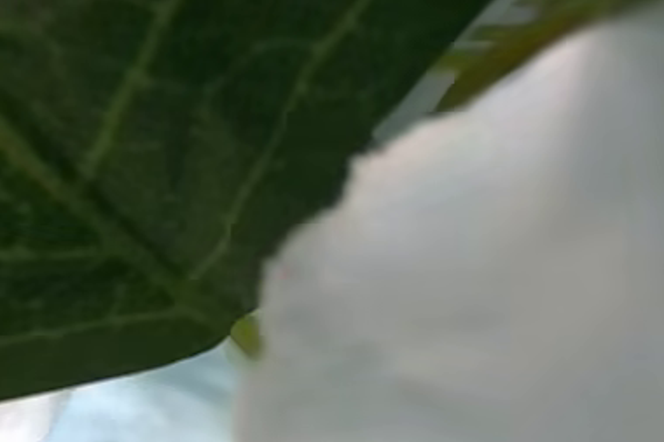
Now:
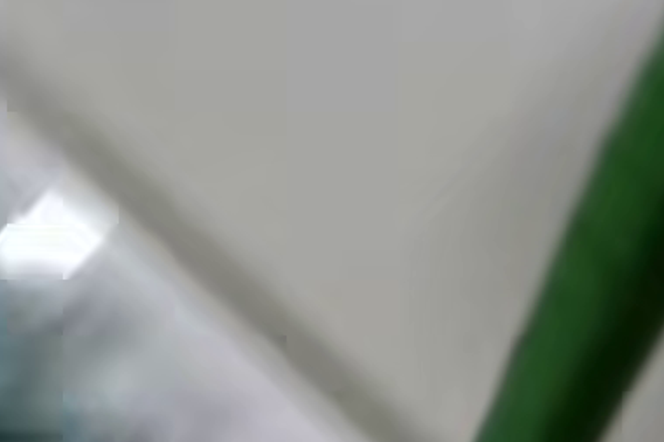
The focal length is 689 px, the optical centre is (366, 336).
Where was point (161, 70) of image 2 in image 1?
out of view
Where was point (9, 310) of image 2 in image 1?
out of view
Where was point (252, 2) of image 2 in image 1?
out of view
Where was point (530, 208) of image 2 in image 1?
out of view
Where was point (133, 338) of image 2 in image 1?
out of view
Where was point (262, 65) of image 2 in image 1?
out of view
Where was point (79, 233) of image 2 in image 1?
out of view
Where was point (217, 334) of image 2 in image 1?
out of view
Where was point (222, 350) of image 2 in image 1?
out of view
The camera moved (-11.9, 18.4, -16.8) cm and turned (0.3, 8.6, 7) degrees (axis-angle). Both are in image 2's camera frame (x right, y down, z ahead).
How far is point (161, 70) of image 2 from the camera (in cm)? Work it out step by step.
In image 1: out of view, so can't triangulate
Depth by eye ≈ 27.8 cm
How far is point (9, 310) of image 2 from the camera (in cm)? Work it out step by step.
In image 1: out of view, so can't triangulate
Depth by eye ≈ 28.2 cm
